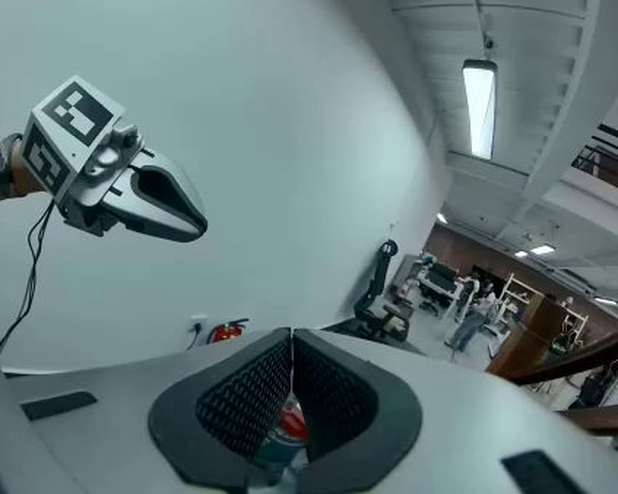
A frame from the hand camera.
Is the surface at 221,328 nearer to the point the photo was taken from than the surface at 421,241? yes
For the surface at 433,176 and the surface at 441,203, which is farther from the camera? Between the surface at 433,176 and the surface at 441,203, the greater distance from the camera belongs to the surface at 441,203.
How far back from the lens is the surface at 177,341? The range from the camera to the surface at 177,341 is 1.04 m.
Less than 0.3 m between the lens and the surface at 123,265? no
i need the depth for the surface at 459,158 Seen from the camera, the surface at 459,158 lies at a depth of 2.52 m.
